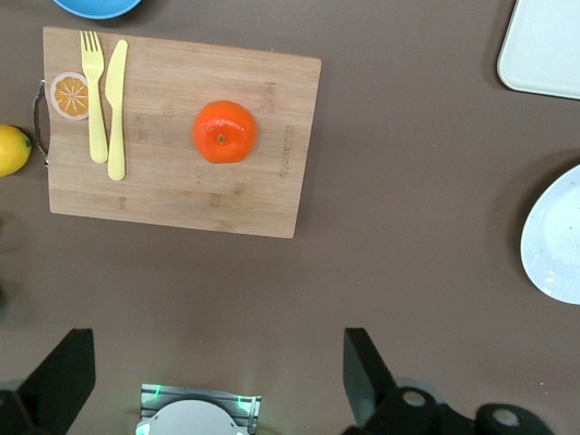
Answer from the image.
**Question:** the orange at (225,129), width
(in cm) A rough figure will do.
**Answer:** Maybe 7 cm.

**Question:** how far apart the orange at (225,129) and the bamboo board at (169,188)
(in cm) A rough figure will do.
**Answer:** It comes to 13 cm.

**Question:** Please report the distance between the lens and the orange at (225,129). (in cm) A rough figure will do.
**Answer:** Depth: 47 cm.

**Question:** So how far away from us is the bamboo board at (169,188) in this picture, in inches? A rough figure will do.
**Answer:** About 22 in from the camera.

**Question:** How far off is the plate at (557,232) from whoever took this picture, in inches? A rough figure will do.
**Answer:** It's 23 in away.

